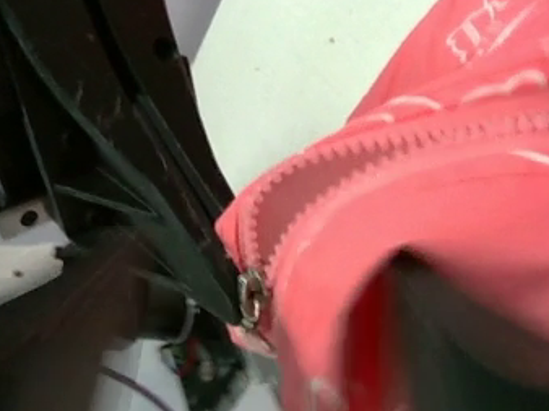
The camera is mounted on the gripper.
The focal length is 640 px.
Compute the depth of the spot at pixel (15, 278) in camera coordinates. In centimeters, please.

about 53cm

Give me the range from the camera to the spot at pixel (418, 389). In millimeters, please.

about 97mm

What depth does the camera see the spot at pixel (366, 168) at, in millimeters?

about 145mm

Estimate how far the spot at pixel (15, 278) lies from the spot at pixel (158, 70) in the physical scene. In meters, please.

about 0.40m

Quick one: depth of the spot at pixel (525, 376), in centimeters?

about 7cm

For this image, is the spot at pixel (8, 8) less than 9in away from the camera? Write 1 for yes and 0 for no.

1

